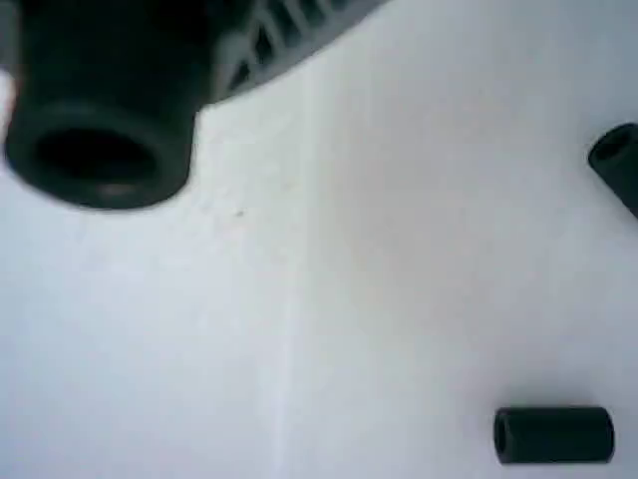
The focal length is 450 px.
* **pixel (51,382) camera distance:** 26.9 cm
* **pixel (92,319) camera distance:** 28.4 cm
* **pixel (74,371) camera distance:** 27.2 cm
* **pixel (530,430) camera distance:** 24.8 cm
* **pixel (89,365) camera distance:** 27.3 cm
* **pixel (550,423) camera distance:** 25.0 cm
